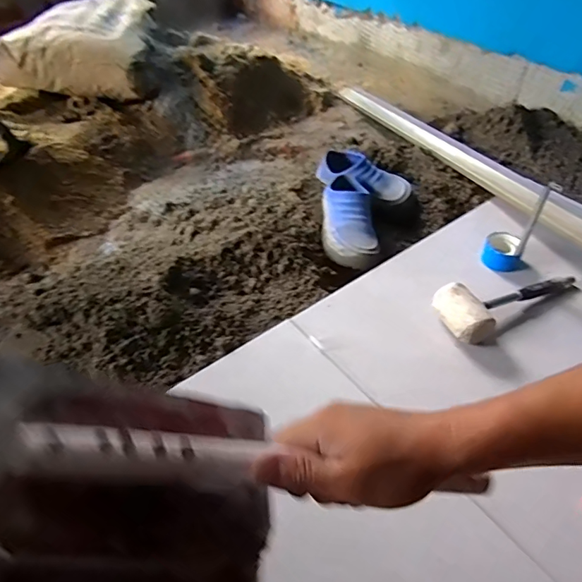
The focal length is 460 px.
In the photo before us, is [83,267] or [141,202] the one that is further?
[141,202]

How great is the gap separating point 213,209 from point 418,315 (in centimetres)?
59.0

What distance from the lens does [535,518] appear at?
59.4 cm

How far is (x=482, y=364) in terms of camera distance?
77.0 cm

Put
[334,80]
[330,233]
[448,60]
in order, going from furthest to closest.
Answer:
1. [334,80]
2. [448,60]
3. [330,233]

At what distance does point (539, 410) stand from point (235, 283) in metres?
0.708

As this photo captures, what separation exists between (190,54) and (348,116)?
1.766 ft

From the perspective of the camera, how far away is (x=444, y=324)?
0.827 meters

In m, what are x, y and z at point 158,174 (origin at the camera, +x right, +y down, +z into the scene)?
(-0.384, -0.336, 1.347)

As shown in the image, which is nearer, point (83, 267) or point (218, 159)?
point (83, 267)

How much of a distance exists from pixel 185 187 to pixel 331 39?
44.42 inches

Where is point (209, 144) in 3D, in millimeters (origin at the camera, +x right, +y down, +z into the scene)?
(-249, -447, 1421)

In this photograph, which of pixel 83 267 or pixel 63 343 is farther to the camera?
pixel 83 267

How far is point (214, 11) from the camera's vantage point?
231.9 cm

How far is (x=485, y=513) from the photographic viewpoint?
59.4cm

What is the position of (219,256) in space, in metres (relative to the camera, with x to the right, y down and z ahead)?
(-0.149, -0.071, 0.955)

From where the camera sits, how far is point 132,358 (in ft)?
2.597

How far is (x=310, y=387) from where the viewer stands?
0.739m

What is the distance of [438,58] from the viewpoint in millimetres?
1591

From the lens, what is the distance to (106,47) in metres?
1.328

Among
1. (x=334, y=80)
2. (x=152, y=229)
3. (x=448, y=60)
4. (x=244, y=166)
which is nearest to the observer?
(x=152, y=229)

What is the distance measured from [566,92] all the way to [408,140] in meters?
0.456

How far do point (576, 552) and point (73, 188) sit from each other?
126.7 cm
